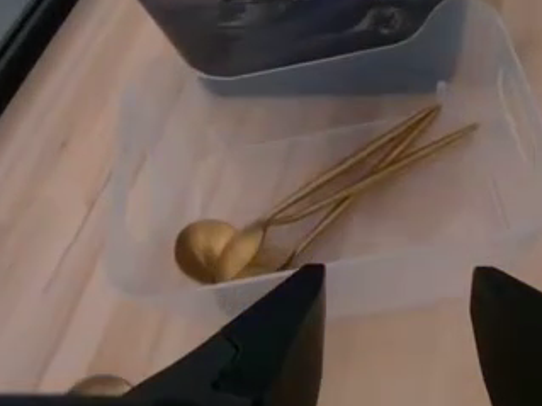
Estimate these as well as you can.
Looking at this photo, what's the depth of the gold spoons @ 303,213, in inches?
Answer:
12.6
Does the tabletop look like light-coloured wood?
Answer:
Yes, the tabletop looks like light-coloured wood.
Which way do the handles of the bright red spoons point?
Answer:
The spoons aren't red but gold, and their handles point towards the upper right.
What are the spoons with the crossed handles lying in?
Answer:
They are lying in a see-through plastic container.
